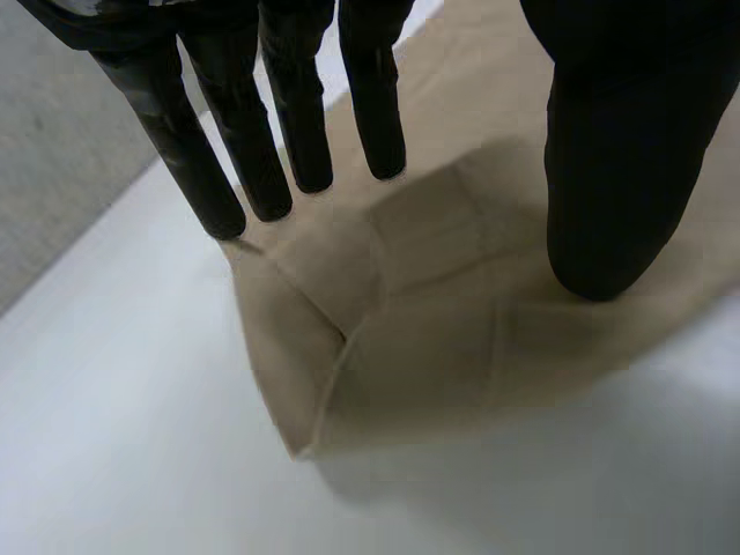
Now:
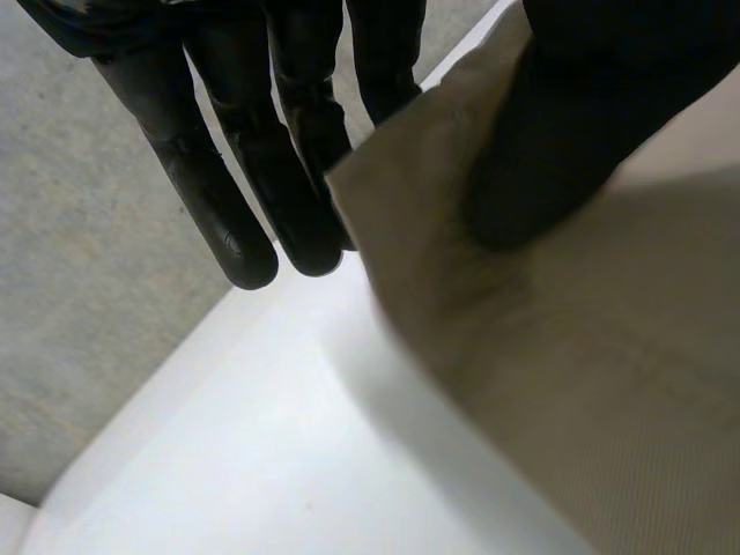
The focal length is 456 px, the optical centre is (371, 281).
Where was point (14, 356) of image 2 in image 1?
out of view
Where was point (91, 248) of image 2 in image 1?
out of view
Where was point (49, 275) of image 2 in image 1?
out of view
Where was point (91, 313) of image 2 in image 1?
out of view
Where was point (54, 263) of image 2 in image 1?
out of view
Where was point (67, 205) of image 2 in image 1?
out of view
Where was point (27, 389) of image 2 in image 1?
out of view
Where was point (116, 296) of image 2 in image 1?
out of view
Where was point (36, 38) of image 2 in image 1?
out of view
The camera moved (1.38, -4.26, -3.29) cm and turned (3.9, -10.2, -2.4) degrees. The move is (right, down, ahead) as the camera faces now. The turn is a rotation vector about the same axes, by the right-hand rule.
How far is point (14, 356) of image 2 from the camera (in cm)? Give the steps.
Match in image 1: out of view, so can't triangulate
Depth ≈ 52.2 cm
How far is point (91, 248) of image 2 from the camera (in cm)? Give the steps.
Match in image 1: out of view, so can't triangulate
Depth ≈ 52.6 cm
